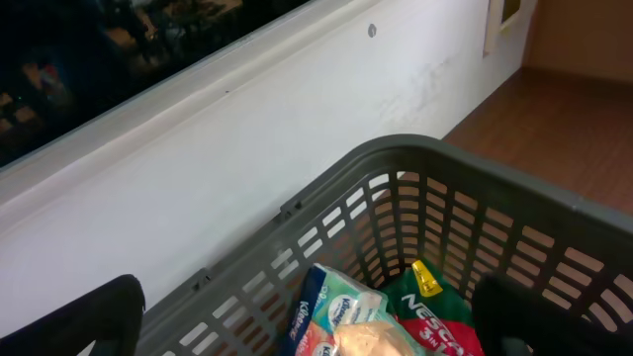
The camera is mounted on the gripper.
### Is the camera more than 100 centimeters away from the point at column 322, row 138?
nope

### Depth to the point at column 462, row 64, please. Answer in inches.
about 26.5 inches

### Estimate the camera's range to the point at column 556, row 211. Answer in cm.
about 26.4 centimeters

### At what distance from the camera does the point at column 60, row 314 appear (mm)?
about 68 millimeters

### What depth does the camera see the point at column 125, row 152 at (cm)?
about 32.5 centimeters

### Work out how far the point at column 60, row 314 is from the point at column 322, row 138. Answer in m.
about 0.444 meters

